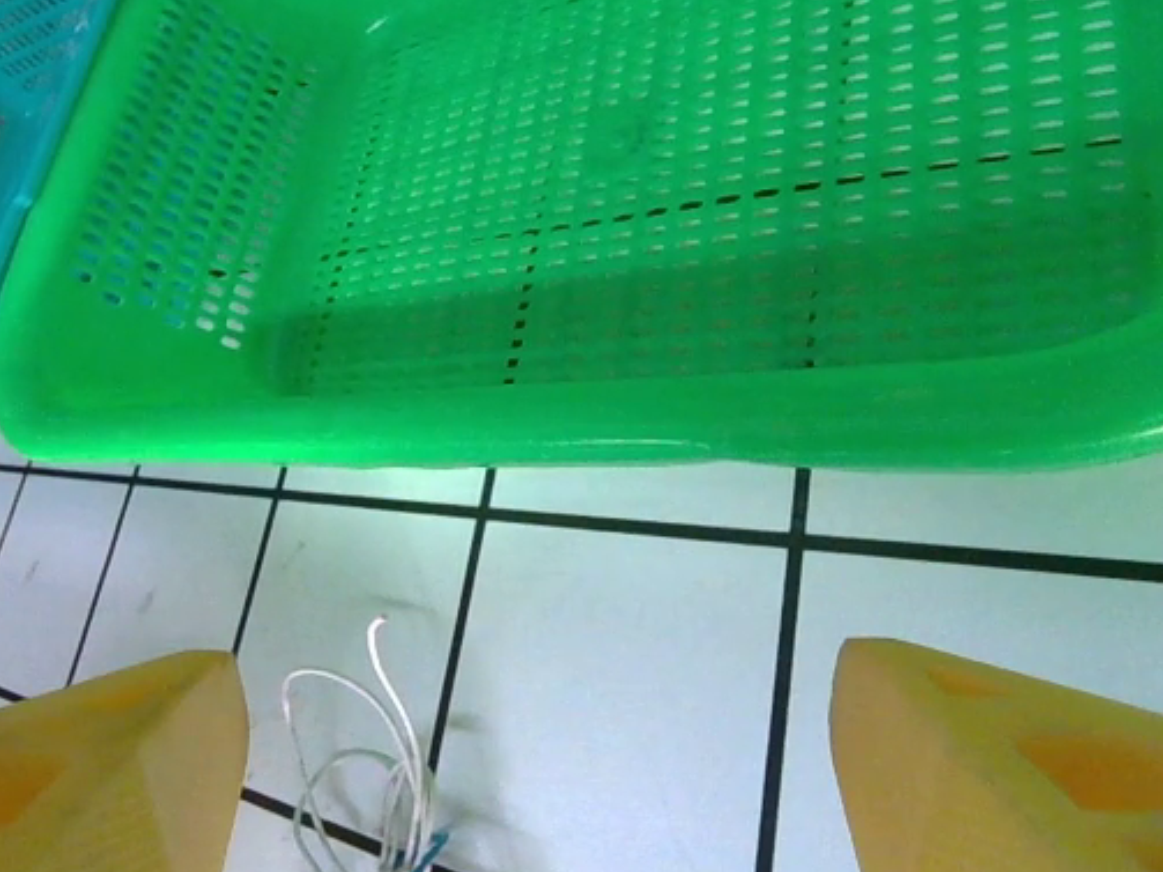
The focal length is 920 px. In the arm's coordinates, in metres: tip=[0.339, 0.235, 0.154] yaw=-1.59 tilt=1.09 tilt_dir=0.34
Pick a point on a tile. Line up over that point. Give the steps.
Tile: pixel (602, 762)
Where the gripper would land: (906, 780)
Error right in the image ≈ -0.074 m
Error up in the image ≈ 0.010 m
Image right, in the arm's axes = (cos(yaw), sin(yaw)) = (cos(-1.59), sin(-1.59)) = (-0.019, -1.000)
Image up, in the arm's axes = (-sin(yaw), cos(yaw)) = (1.000, -0.019)
Move = error right · image right + error up · image up = -0.074 · (-0.019, -1.000) + 0.010 · (1.000, -0.019) = (0.011, 0.074) m
Target = tip + move = (0.339, 0.235) + (0.011, 0.074) = (0.350, 0.309) m
Length of the move = √(0.011² + 0.074²) = 0.075 m
Lined up before moving (within 0.02 m)? 0.075 ≥ 0.02, so no
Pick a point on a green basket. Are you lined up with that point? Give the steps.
Green basket: pixel (521, 126)
Where the gripper would land: (906, 780)
Error right in the image ≈ -0.082 m
Error up in the image ≈ 0.221 m
Image right, in the arm's axes = (cos(yaw), sin(yaw)) = (cos(-1.59), sin(-1.59)) = (-0.019, -1.000)
Image up, in the arm's axes = (-sin(yaw), cos(yaw)) = (1.000, -0.019)
Move = error right · image right + error up · image up = -0.082 · (-0.019, -1.000) + 0.221 · (1.000, -0.019) = (0.223, 0.078) m
Target = tip + move = (0.339, 0.235) + (0.223, 0.078) = (0.562, 0.313) m
Length of the move = √(0.223² + 0.078²) = 0.236 m
Lined up (within 0.02 m)? 0.236 ≥ 0.02, so no
